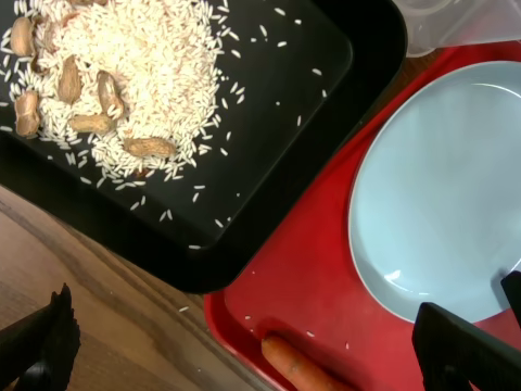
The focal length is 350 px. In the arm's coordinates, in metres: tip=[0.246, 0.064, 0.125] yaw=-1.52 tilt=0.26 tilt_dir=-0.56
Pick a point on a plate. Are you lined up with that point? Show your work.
Plate: pixel (473, 190)
Going straight down, the gripper lands at: (212, 197)
Offset right in the image ≈ 0.189 m
Offset up in the image ≈ -0.001 m
Image right, in the arm's axes = (cos(yaw), sin(yaw)) = (cos(-1.52), sin(-1.52)) = (0.051, -0.999)
Image up, in the arm's axes = (-sin(yaw), cos(yaw)) = (0.999, 0.051)
Move = offset right × image right + offset up × image up = 0.189 × (0.051, -0.999) + (-0.001) × (0.999, 0.051) = (0.009, -0.189) m
New position = tip + move = (0.246, 0.064) + (0.009, -0.189) = (0.255, -0.125) m
Distance to move = √(0.009² + (-0.189)²) = 0.189 m
Lined up (within 0.02 m)? 0.189 ≥ 0.02, so no
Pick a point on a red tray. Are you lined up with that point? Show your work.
Red tray: pixel (296, 293)
Going straight down, the gripper lands at: (212, 197)
Offset right in the image ≈ 0.060 m
Offset up in the image ≈ -0.074 m
Image right, in the arm's axes = (cos(yaw), sin(yaw)) = (cos(-1.52), sin(-1.52)) = (0.051, -0.999)
Image up, in the arm's axes = (-sin(yaw), cos(yaw)) = (0.999, 0.051)
Move = offset right × image right + offset up × image up = 0.060 × (0.051, -0.999) + (-0.074) × (0.999, 0.051) = (-0.071, -0.064) m
New position = tip + move = (0.246, 0.064) + (-0.071, -0.064) = (0.175, 0.000) m
Distance to move = √((-0.071)² + (-0.064)²) = 0.096 m
Lined up (within 0.02 m)? 0.096 ≥ 0.02, so no
